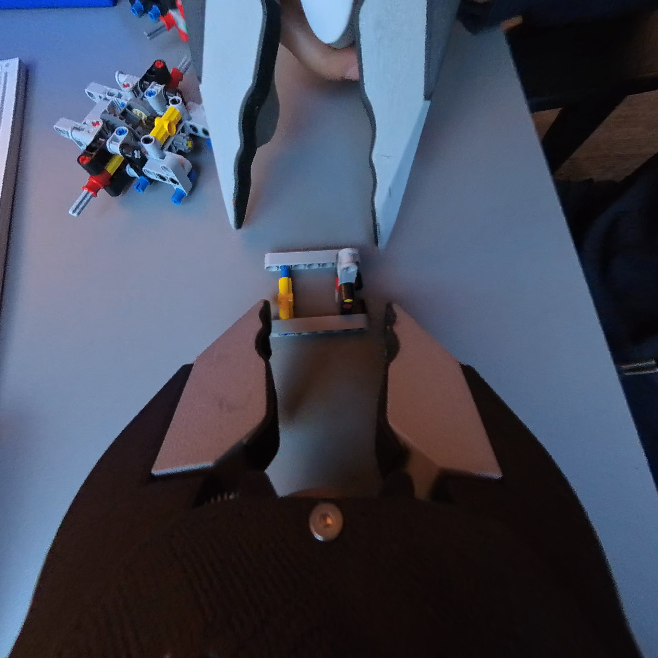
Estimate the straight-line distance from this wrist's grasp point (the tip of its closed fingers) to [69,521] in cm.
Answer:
12.2

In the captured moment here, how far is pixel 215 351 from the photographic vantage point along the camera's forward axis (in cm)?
9.7

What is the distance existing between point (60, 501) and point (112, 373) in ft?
0.205

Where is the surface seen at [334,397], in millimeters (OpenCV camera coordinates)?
(3, 36, 145)

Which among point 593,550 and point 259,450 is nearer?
point 593,550

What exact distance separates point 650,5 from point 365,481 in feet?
1.372

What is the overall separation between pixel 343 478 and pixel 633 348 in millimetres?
207

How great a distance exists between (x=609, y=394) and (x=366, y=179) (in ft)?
0.599

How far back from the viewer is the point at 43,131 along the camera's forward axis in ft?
0.620

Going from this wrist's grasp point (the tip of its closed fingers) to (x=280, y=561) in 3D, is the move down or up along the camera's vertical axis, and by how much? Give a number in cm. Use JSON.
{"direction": "down", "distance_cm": 5.3}

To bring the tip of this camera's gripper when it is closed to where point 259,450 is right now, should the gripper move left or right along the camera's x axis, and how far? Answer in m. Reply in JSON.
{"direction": "left", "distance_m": 0.017}

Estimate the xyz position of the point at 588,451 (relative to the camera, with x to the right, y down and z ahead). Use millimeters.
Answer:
(129, 61, 137)

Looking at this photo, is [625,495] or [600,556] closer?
[600,556]

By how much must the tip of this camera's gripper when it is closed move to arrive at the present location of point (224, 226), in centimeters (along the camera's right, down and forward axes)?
(-6.4, -4.9, 1.8)

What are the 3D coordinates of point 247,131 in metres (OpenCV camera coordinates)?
(-0.039, -0.096, 0.134)

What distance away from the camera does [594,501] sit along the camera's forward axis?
5.19 inches

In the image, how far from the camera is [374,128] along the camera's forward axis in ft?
0.407

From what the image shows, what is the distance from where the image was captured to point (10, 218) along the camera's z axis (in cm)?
17.2

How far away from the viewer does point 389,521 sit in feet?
0.163

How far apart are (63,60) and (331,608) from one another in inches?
13.86

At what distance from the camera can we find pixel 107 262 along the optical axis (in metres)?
0.165

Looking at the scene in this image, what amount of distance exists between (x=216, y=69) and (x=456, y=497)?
177 millimetres

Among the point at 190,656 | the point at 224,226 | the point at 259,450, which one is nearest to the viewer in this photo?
the point at 190,656

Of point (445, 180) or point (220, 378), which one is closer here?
point (220, 378)

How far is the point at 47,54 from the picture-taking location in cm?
20.7

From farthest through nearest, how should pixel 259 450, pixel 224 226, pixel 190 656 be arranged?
pixel 224 226 > pixel 259 450 > pixel 190 656

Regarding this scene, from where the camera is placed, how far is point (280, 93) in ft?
0.645
